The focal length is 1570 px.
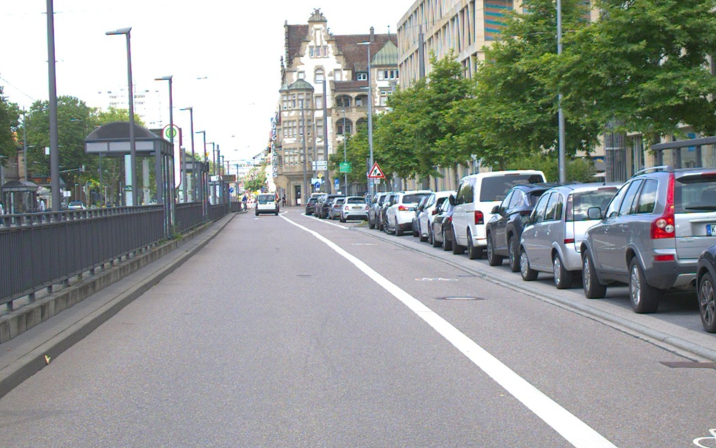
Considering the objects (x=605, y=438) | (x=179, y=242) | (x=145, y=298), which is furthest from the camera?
(x=179, y=242)

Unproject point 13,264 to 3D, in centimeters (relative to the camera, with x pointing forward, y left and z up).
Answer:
(1524, 334, -39)

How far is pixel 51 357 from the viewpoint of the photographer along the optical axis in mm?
13512

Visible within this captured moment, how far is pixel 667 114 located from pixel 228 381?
2647 cm

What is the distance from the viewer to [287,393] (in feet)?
38.2

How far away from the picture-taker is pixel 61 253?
60.5 ft

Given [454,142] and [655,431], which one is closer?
[655,431]

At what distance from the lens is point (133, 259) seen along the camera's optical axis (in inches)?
1054

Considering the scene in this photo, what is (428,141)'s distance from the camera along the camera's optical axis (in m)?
75.7

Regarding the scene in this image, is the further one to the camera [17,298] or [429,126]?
[429,126]

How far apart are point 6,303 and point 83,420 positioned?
4884 millimetres

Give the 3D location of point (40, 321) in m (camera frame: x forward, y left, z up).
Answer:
(15.85, 3.21, -0.98)

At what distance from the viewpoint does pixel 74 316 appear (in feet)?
57.6

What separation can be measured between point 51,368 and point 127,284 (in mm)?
11042

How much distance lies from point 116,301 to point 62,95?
2.80m

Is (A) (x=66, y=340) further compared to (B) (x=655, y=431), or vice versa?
(A) (x=66, y=340)

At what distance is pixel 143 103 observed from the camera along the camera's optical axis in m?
32.9

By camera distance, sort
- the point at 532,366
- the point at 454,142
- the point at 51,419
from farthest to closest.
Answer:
the point at 454,142 → the point at 532,366 → the point at 51,419

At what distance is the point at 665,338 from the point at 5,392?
8.01m

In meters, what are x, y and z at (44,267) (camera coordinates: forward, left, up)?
(17.18, 3.43, -0.47)

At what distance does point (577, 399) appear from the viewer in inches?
451

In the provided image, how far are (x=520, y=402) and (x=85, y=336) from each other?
592 cm

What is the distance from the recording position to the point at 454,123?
74443 mm
